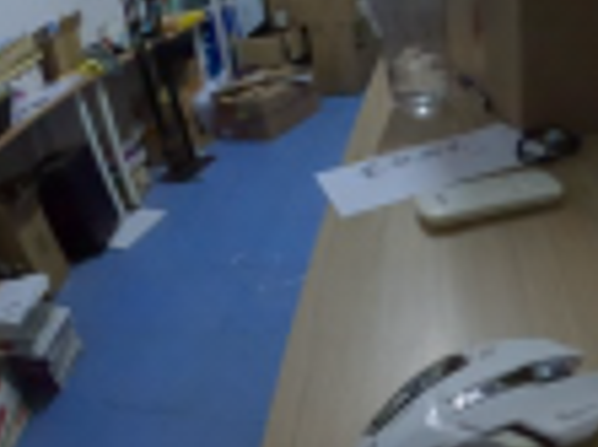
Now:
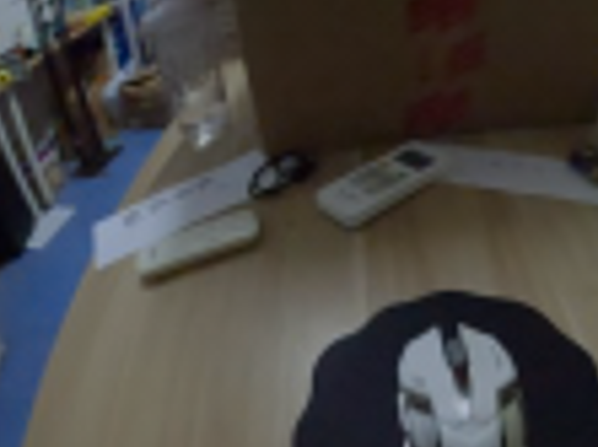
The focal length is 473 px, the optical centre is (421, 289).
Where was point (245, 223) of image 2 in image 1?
[546, 181]
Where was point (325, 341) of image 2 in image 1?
out of view
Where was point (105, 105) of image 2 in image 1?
[196, 112]
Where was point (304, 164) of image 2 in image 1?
[570, 138]
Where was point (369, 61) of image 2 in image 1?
out of view
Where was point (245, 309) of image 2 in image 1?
[582, 261]
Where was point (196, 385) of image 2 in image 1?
[563, 333]
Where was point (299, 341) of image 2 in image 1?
out of view
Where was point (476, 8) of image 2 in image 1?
out of view
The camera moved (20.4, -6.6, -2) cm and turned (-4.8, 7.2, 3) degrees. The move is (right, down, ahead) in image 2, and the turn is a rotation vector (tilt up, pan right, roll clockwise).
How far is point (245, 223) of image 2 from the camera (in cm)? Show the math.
Same point in image 1: (546, 181)
Lens distortion: too large to triangulate
Depth by eye ≈ 39.6 cm
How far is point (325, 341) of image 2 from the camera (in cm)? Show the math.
Same point in image 1: out of view, so can't triangulate
Depth by eye ≈ 32.1 cm
